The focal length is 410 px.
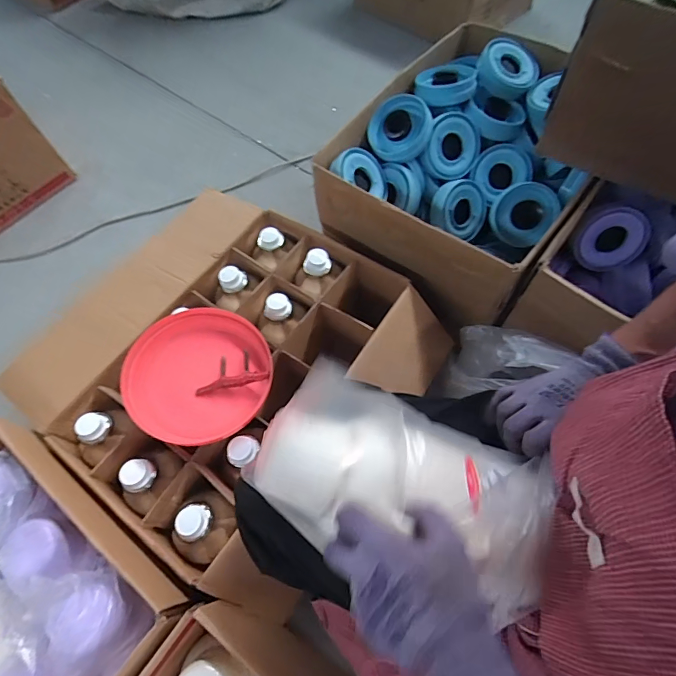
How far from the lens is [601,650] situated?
26.8 centimetres

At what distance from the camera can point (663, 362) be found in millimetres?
294

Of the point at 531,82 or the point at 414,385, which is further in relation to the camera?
the point at 531,82

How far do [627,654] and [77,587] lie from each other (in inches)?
21.85

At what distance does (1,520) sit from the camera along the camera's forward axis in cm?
55.0

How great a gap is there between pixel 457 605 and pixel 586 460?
0.14m

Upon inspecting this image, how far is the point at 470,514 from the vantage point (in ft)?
1.13

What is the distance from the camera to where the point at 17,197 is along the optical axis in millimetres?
1213

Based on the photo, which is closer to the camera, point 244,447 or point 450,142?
point 244,447

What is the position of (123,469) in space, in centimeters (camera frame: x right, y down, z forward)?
(-32.6, 20.1, 62.9)

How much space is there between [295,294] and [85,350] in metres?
0.40

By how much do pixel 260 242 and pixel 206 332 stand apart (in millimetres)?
230

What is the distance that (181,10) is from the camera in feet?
5.31

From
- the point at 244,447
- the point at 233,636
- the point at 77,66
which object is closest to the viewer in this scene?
the point at 233,636

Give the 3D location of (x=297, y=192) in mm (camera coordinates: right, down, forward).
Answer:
(-121, -436, 1239)

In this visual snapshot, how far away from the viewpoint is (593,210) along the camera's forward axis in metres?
0.79

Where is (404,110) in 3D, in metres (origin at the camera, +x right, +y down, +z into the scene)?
(0.142, -0.485, 0.879)

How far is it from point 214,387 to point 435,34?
1812mm

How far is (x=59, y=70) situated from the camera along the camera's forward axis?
1.67 meters

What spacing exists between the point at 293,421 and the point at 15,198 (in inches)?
51.94

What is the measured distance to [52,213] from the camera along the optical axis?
130.3cm

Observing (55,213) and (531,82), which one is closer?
(531,82)

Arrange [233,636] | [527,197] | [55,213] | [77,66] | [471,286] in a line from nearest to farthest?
[233,636], [471,286], [527,197], [55,213], [77,66]
